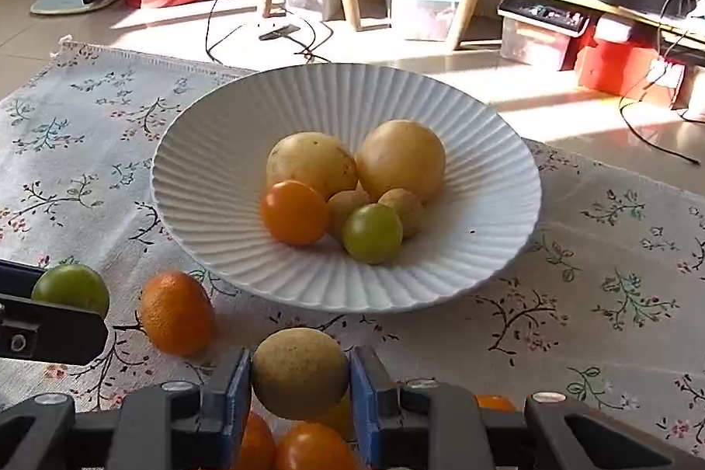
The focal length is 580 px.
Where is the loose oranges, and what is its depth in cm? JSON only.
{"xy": [177, 311], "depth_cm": 24.3}
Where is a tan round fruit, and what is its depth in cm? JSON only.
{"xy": [301, 371], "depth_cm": 13.1}
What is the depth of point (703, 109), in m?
1.002
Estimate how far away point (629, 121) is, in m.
0.994
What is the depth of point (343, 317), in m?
0.275
